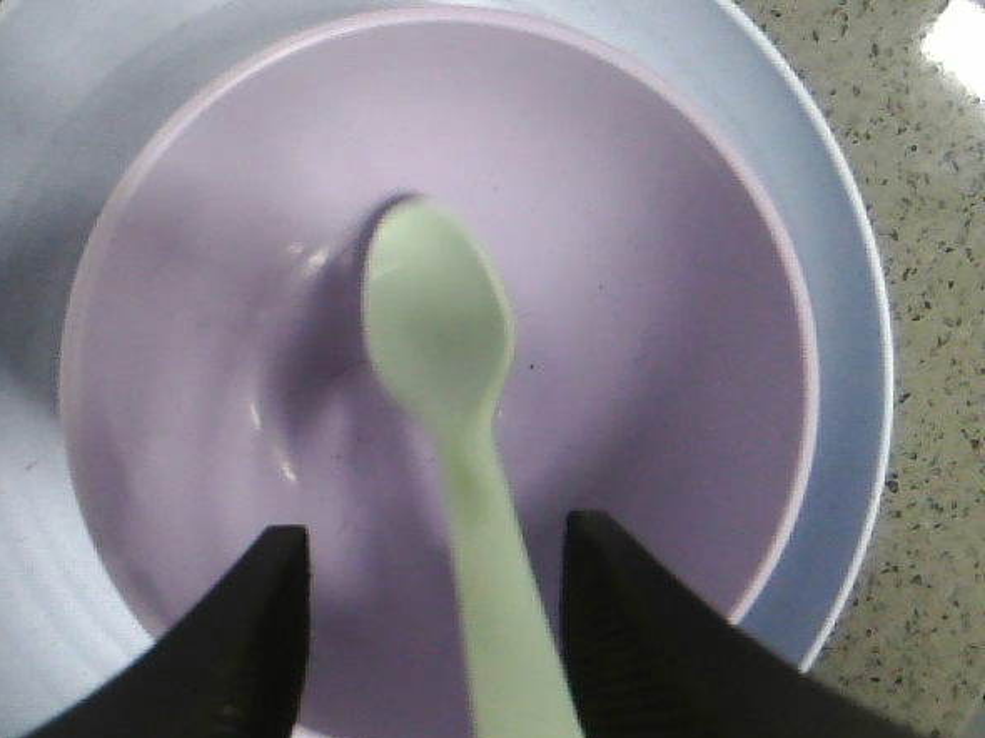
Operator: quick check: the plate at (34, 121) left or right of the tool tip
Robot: left
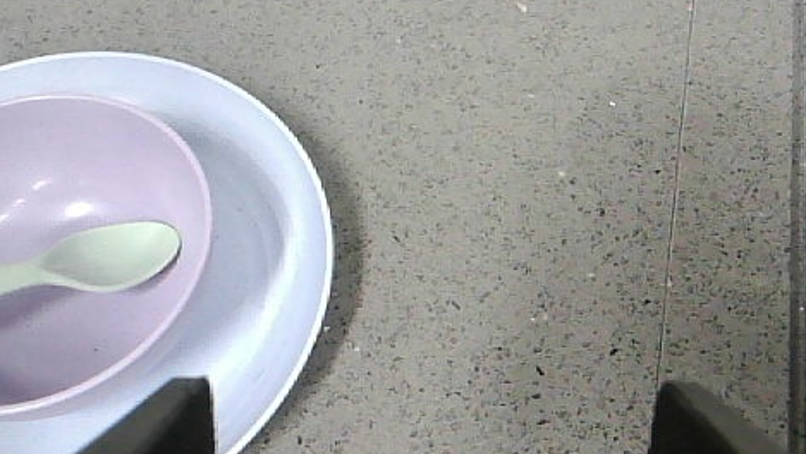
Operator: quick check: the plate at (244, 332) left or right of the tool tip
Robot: left
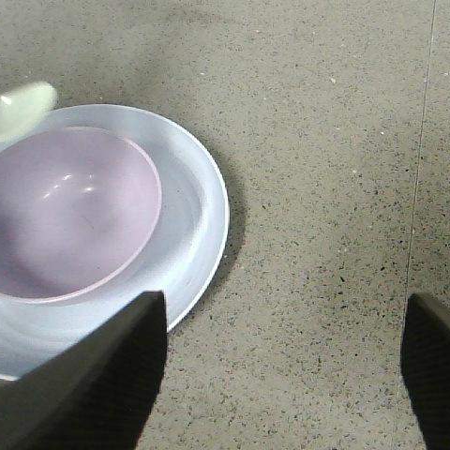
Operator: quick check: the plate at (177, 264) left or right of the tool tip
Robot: left
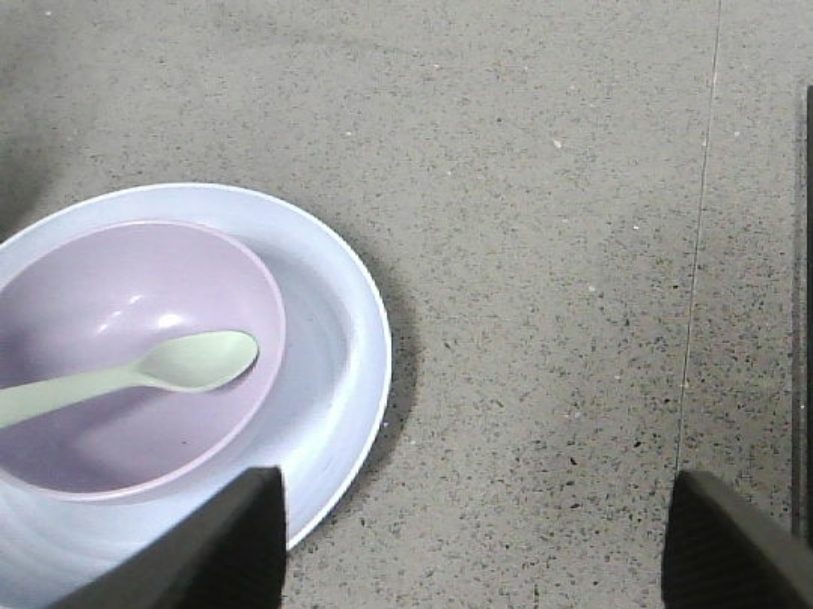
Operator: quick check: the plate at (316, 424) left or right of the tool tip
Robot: left
